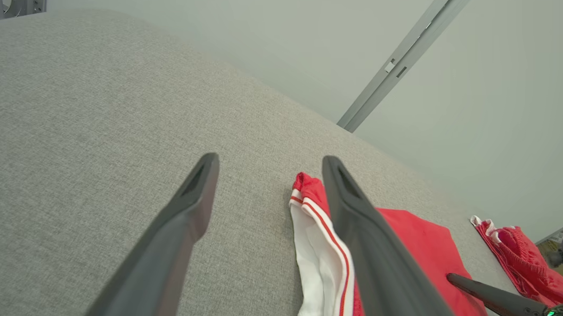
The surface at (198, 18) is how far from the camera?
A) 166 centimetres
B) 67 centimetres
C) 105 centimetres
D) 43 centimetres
B
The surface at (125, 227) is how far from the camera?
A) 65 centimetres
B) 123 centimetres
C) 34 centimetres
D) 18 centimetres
D
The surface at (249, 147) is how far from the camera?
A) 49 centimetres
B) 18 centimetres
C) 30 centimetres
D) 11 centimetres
C
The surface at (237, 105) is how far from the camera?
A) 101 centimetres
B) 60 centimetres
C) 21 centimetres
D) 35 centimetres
D
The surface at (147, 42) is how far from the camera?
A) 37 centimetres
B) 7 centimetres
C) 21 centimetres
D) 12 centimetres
A
